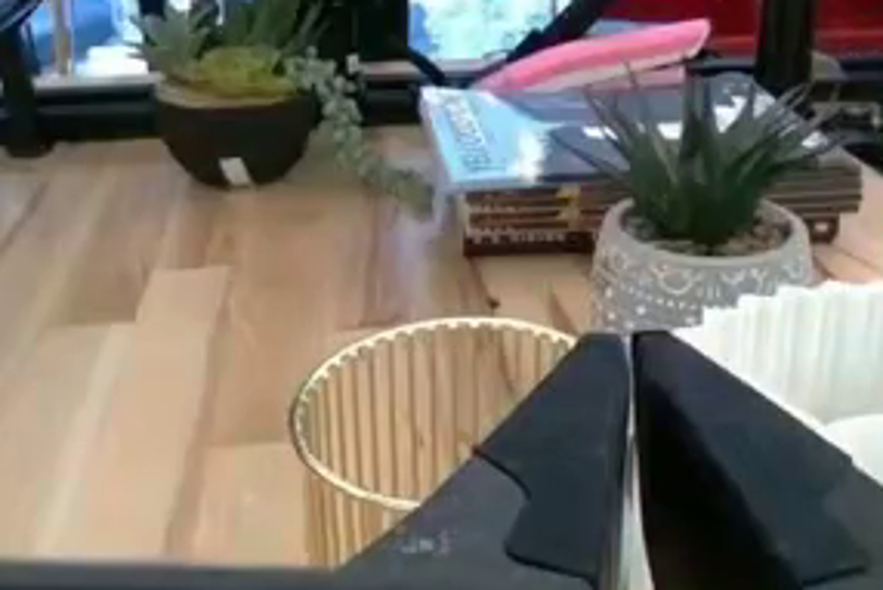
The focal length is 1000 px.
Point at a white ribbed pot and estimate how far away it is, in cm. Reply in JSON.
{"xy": [659, 285], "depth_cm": 42.5}
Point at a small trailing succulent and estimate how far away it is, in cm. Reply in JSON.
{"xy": [226, 44], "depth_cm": 67.2}
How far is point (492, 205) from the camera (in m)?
0.60
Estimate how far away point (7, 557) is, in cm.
37.3
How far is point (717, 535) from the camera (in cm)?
7.2
